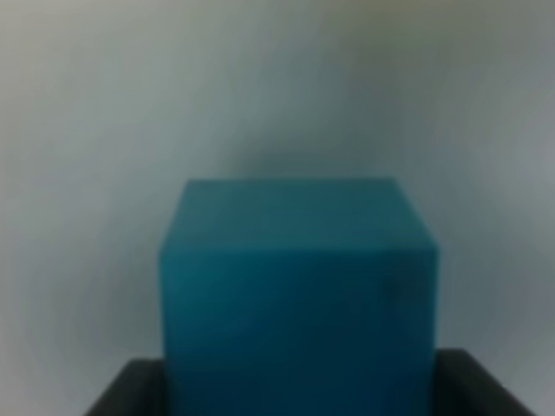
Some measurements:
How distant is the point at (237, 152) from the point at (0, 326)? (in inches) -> 3.1 in
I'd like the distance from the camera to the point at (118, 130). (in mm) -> 189 mm
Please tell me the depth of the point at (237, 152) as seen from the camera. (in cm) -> 19.6 cm
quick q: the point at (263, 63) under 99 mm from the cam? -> No
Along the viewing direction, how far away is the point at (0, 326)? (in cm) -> 20.1 cm
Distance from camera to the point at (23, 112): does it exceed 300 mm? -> No
